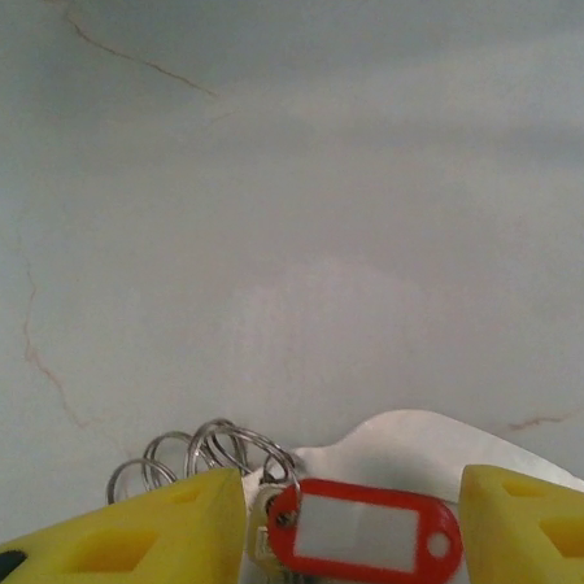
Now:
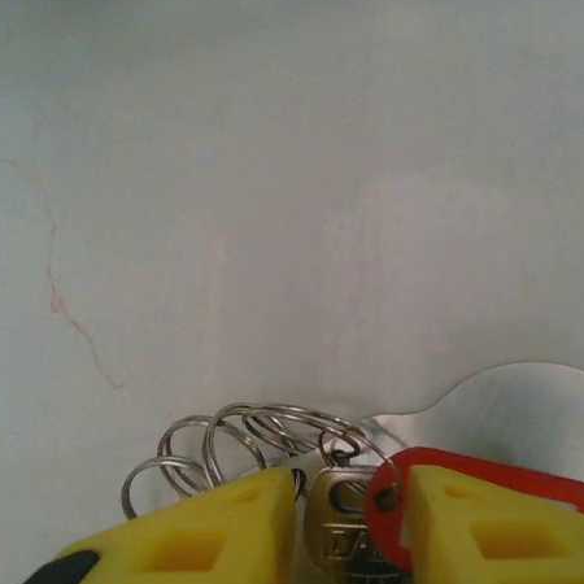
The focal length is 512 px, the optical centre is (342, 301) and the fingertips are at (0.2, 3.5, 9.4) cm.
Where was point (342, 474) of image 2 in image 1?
[271, 488]
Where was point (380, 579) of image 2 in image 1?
[300, 580]
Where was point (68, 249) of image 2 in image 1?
[45, 310]
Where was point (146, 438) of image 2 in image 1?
[104, 467]
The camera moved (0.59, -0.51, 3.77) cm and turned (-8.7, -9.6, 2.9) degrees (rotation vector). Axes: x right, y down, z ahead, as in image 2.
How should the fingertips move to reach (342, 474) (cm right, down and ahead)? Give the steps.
In image 1: (271, 488)
Lens distortion: small
With the camera's turn undone = (271, 488) rotated by (8.7, 9.6, -2.9) degrees = (366, 404)
Shift in y = 404 - 474 = -70 px
Pixels from centre = 404 - 301 = 103 px
Depth = (focal length * move down - pixels from centre * move ahead) / shift = (512 * (-0.51) - 103 * 3.77) / (-70) = (-261.12 - 388.31) / (-70) = -649.43 / (-70) = 9.3 cm
Right of the camera = (x - centre x) * depth / focal length = (342 - 342) * 9.3 / 512 = 0.0 cm
Down from the camera = (y - centre y) * depth / focal length = (474 - 301) * 9.3 / 512 = 3.1 cm
From the fingertips = (right, down, depth) - fingertips = (0.0, 3.1, 9.3) - (0.2, 3.5, 9.4) = (-0.2, -0.4, -0.1) cm
Is that point where the fingertips would close? yes
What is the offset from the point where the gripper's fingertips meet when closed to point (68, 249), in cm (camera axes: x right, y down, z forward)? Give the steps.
In image 1: (45, 310)
Lens distortion: small
With the camera's turn undone = (45, 310) rotated by (8.7, 9.6, -2.9) degrees = (148, 246)
Shift in x = 148 - 68 = 80 px
Pixels from centre = 148 - 342 = -194 px
Depth = (focal length * move right - pixels from centre * move ahead) / shift = (512 * 0.59 - (-194) * 3.77) / 80 = (302.08 - (-731.38)) / 80 = 1033.46 / 80 = 12.9 cm
Right of the camera = (x - centre x) * depth / focal length = (68 - 342) * 12.9 / 512 = -6.9 cm
Down from the camera = (y - centre y) * depth / focal length = (249 - 301) * 12.9 / 512 = -1.3 cm
From the fingertips = (right, down, depth) - fingertips = (-6.9, -1.3, 12.9) - (0.2, 3.5, 9.4) = (-7.1, -4.8, 3.5) cm
Is that point where the fingertips would close? no
